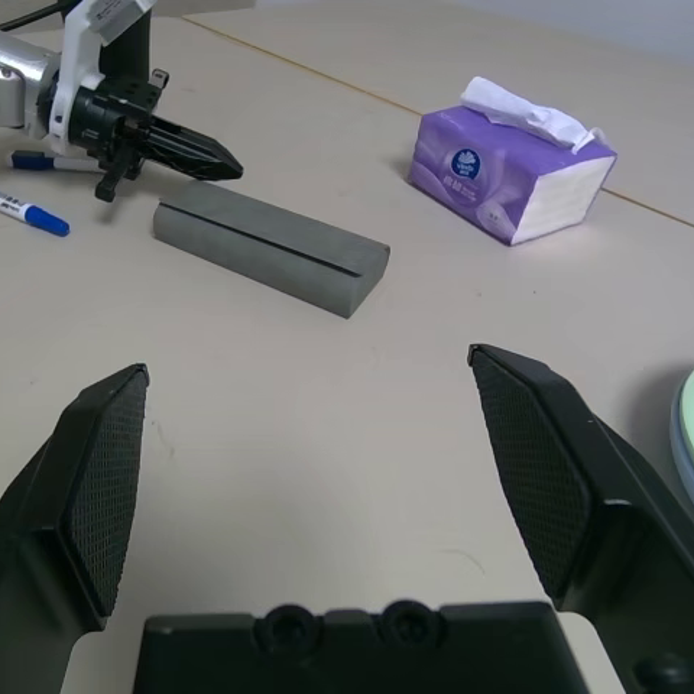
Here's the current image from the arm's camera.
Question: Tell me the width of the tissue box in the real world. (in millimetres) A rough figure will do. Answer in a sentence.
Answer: A grasp on the tissue box requires a jaw opening of about 84 mm.

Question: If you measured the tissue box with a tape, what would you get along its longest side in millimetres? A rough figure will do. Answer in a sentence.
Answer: The real-world length of the tissue box comes to approximately 146 mm.

